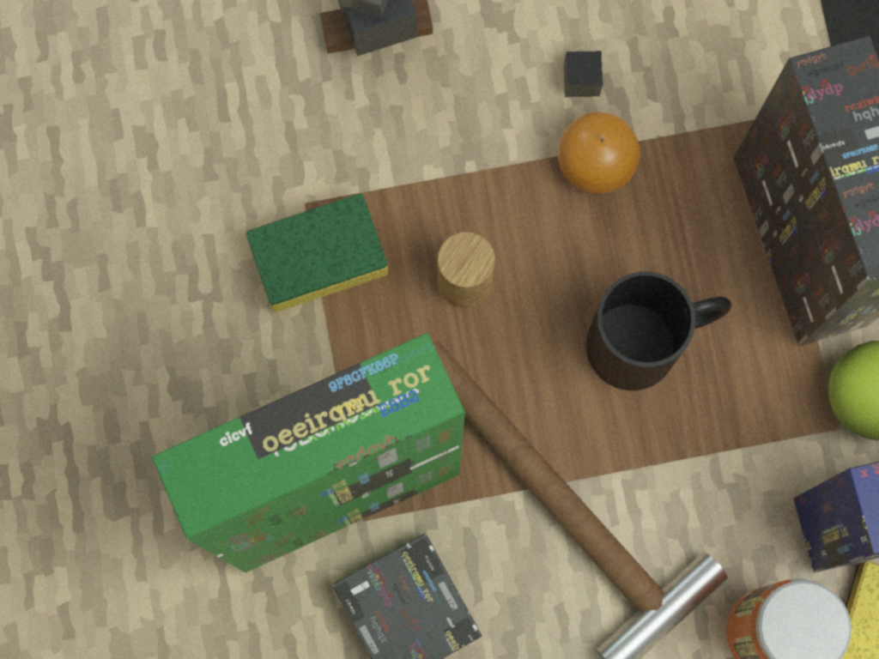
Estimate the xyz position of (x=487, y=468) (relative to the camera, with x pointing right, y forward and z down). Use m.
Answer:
(0.037, 1.302, 0.108)

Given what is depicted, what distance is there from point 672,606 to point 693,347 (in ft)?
0.67

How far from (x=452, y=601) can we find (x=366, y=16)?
0.45 metres

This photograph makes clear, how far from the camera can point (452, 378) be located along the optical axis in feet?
4.24

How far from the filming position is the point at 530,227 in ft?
4.40

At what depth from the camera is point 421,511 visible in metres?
1.30

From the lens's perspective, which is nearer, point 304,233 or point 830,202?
point 830,202

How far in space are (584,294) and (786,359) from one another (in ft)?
0.54

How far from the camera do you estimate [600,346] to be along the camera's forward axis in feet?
4.07

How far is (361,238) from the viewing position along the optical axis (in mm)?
1308

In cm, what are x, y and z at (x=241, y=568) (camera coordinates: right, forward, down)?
(-14.6, 124.6, 17.6)

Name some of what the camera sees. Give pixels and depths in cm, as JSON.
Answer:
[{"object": "box", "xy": [318, 457], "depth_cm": 99.5}, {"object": "cube", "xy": [583, 74], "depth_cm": 134.0}]

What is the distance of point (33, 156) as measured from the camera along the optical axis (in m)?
1.36

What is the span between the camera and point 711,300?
1240 mm

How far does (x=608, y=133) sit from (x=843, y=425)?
0.29 metres

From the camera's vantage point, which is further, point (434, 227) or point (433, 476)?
point (434, 227)

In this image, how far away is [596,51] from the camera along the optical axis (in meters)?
1.34

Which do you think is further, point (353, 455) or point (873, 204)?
point (873, 204)
